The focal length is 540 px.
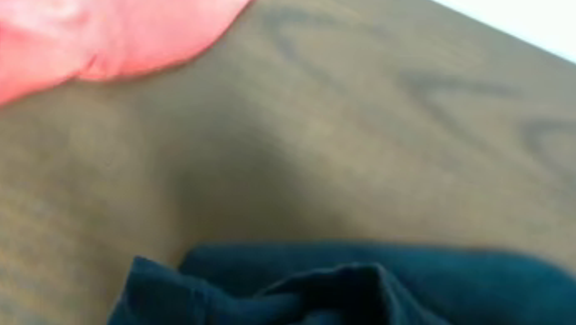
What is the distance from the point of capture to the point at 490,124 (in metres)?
0.401

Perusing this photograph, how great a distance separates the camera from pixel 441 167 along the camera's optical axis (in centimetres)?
36.4

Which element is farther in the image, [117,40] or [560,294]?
[560,294]

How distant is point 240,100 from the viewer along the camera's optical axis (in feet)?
1.080

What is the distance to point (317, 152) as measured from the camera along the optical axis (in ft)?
1.090

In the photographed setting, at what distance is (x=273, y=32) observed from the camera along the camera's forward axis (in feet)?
1.202

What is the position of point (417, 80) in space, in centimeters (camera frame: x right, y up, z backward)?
(8.9, 5.7, -39.5)

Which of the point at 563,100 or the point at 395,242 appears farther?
the point at 563,100

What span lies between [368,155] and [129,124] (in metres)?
0.148

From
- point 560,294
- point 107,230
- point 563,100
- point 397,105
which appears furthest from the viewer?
point 563,100

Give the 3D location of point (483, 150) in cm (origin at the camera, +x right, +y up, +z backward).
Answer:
(13.0, 0.8, -38.6)

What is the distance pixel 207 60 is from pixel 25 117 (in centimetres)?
11.5

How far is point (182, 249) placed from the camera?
0.270m

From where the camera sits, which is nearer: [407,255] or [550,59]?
[407,255]

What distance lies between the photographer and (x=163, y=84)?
313mm

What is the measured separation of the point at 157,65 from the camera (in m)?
0.310

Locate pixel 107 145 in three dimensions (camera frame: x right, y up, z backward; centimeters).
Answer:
(-9.7, 0.9, -28.1)

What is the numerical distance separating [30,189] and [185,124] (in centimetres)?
9.3

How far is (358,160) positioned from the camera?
34.1 cm

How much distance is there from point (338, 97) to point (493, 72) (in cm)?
14.3

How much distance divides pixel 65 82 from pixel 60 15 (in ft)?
0.135

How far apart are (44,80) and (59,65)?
1.2 centimetres

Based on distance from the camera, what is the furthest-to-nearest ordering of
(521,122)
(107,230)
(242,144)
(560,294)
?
(521,122)
(560,294)
(242,144)
(107,230)
